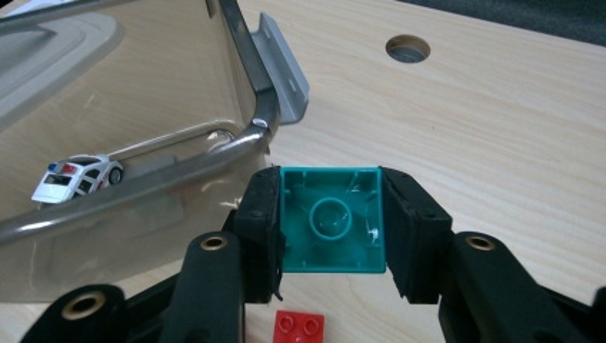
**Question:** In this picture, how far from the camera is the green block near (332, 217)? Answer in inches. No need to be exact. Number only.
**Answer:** 4

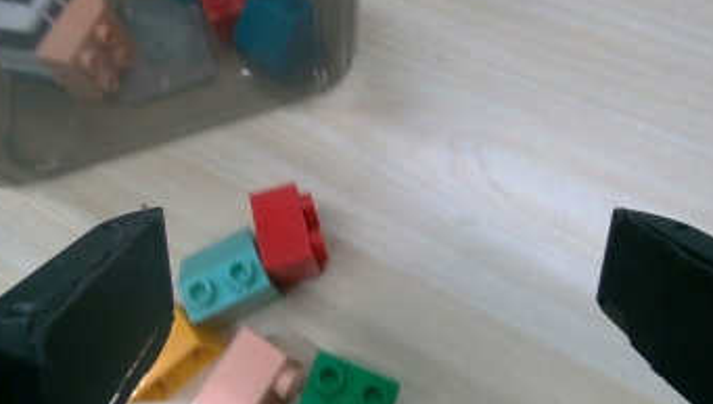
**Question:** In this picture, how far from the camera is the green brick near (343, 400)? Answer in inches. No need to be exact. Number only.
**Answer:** 6

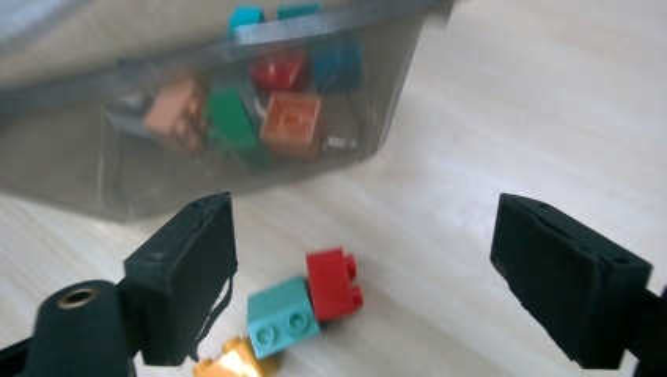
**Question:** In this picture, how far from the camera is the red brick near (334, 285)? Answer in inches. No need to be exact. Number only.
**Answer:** 6

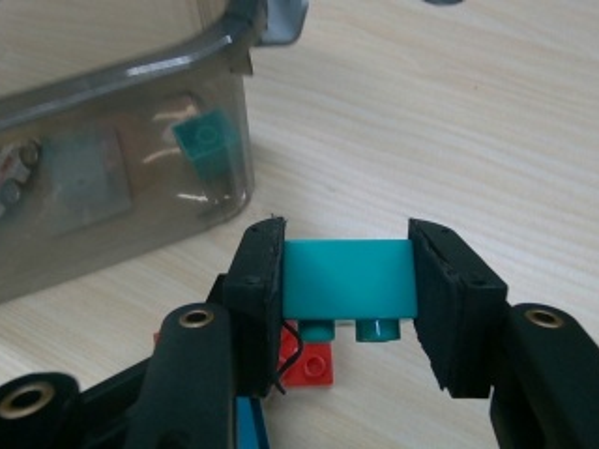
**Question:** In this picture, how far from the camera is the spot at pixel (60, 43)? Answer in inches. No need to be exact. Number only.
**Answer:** 13

